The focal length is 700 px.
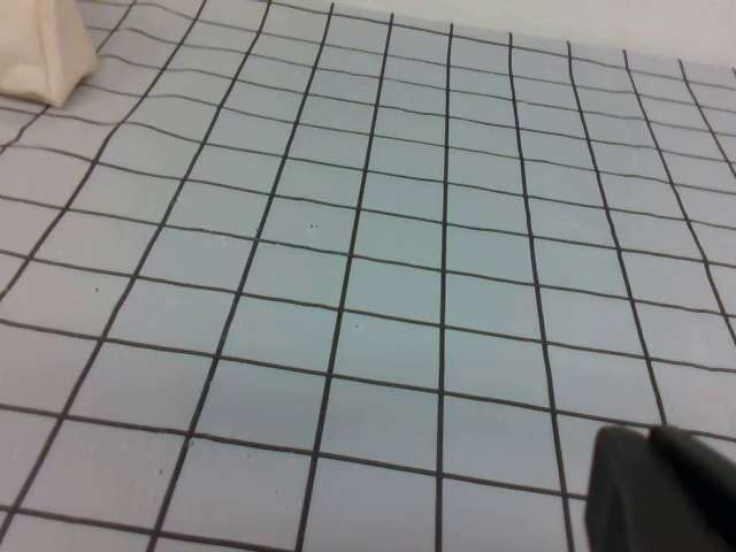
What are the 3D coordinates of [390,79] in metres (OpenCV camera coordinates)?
(0.018, -0.155, 0.513)

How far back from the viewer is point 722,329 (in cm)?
36.7

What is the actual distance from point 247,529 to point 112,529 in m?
0.05

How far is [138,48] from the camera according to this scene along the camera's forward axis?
49.2cm

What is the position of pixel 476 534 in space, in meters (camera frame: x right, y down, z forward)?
(0.042, 0.091, 0.263)

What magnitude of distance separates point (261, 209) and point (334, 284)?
68 mm

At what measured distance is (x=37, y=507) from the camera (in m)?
0.25

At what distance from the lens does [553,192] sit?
43.8 centimetres

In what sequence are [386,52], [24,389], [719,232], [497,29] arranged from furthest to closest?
[497,29], [386,52], [719,232], [24,389]

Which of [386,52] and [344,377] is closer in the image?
[344,377]

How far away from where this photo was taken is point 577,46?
599 millimetres

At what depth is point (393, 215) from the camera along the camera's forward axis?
0.40 metres

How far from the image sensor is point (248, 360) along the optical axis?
0.31 m

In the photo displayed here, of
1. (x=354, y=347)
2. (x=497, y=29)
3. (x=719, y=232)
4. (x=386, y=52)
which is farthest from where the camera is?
(x=497, y=29)

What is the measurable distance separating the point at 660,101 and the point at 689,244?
18.0 cm

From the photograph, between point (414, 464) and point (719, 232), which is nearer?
point (414, 464)

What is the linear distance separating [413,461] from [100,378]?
0.13 metres

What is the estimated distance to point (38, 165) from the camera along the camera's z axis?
38.3 cm

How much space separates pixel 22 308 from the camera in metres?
0.31

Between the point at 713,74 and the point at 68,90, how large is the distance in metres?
0.51

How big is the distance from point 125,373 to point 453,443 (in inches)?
5.50

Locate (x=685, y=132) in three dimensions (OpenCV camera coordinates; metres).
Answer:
(0.236, -0.117, 0.519)

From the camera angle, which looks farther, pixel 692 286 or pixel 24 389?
pixel 692 286
